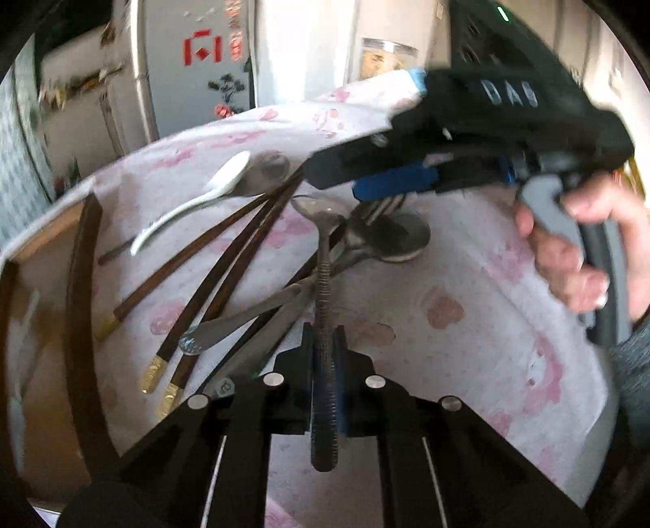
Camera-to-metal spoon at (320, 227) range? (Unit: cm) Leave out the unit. 17.6
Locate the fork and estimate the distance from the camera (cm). (377, 207), 18.1 centimetres
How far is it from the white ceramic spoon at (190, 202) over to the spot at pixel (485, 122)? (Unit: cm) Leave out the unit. 20.7
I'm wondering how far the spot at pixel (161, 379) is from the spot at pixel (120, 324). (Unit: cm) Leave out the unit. 5.2
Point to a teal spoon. No teal spoon in this image
